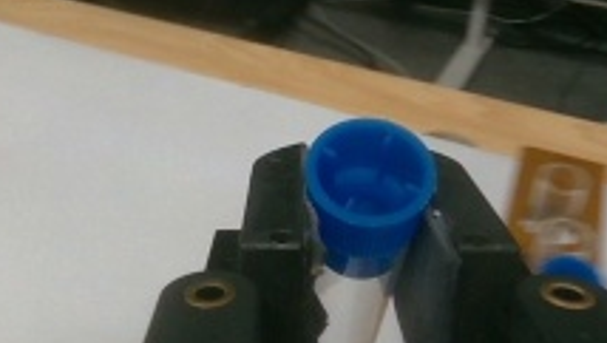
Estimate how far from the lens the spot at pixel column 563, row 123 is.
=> It's 461 millimeters away.
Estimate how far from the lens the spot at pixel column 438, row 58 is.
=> It's 1748 millimeters away.
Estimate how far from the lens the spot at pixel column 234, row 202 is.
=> It's 363 millimeters away.
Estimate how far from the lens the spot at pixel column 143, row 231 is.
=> It's 345 millimeters away.
